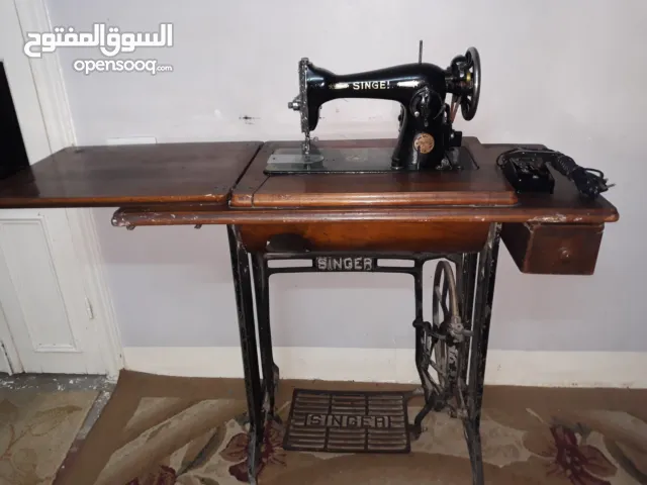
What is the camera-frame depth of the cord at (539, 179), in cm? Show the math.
Edge pixels: (503, 174), (614, 184)
True size across the view ≈ 22.4 cm
Size in pixels = sqrt((614 - 503)^2 + (184 - 174)^2) = 111 px
Focal length ≈ 500 px
Distance = focal length * true size / size in pixels = 500 * 22.4 / 111 = 100.9 cm
